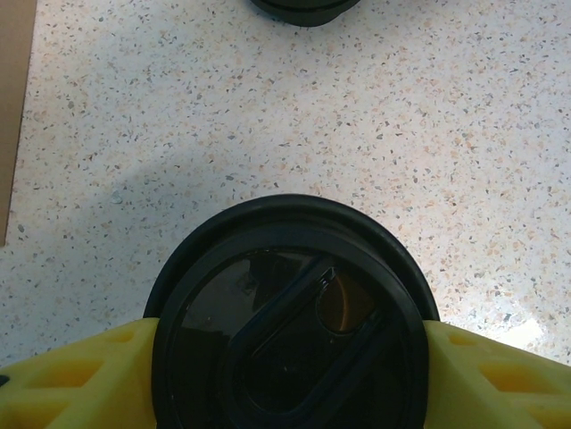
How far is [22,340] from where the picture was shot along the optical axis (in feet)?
0.685

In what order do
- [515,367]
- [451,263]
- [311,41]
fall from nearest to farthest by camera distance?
1. [515,367]
2. [451,263]
3. [311,41]

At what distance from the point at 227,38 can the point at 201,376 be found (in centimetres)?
21.3

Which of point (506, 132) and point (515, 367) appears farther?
point (506, 132)

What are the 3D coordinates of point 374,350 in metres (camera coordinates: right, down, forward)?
(0.022, 0.033, 0.085)

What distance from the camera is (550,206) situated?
20.8cm

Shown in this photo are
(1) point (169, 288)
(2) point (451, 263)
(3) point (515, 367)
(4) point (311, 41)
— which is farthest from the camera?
(4) point (311, 41)

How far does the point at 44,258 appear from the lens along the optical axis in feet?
0.705

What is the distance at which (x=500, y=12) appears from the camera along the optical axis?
0.225 m

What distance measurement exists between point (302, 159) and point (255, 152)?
0.097 feet

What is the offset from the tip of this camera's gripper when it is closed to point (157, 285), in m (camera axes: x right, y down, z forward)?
(-0.037, -0.014, 0.004)

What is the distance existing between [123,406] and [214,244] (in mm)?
43

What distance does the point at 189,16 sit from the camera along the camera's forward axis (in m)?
0.232

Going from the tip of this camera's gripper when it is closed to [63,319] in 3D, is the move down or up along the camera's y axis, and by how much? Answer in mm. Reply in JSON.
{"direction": "down", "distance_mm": 30}

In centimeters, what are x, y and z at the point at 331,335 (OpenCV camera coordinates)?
(1.2, 3.1, 8.8)

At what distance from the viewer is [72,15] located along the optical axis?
9.26 inches

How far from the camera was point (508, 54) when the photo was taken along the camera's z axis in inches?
8.71

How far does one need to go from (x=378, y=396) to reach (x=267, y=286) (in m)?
0.038

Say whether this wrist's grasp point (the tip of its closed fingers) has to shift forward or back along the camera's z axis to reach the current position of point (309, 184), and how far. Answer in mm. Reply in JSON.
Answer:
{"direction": "forward", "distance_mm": 122}

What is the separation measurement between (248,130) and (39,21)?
165mm

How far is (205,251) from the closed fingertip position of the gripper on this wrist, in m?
0.034

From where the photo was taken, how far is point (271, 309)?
0.087 metres

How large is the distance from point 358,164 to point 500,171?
8.7 cm

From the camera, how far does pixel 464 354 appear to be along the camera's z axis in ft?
0.238

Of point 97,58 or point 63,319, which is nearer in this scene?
point 63,319

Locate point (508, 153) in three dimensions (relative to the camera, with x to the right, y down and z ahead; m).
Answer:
(0.138, -0.038, 0.213)
